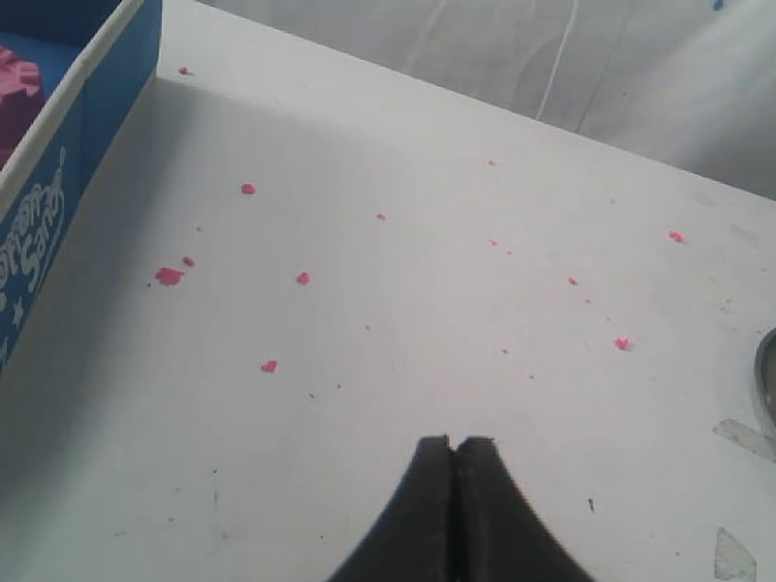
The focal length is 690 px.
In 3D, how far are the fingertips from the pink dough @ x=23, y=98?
About 39.0cm from the pink dough @ x=23, y=98.
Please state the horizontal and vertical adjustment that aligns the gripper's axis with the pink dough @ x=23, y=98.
Move the gripper 23.9cm left and 4.3cm up.
